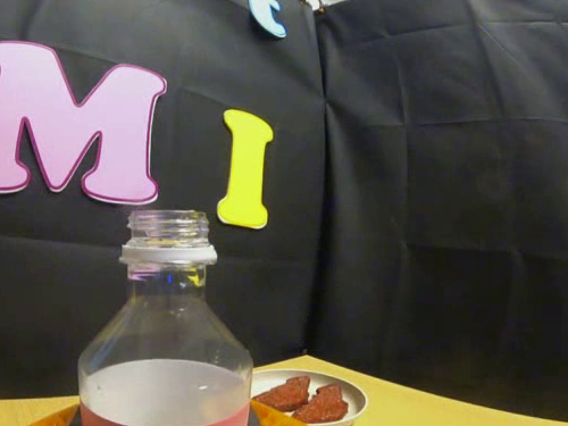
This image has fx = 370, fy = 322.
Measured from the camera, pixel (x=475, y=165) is 974 mm away.
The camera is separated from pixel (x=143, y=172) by 611 mm.
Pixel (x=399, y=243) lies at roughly 1059 mm from the camera.
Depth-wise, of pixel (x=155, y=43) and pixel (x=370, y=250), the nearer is pixel (x=155, y=43).
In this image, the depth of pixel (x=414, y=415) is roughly 460 mm.
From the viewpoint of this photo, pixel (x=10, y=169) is 418 mm away.
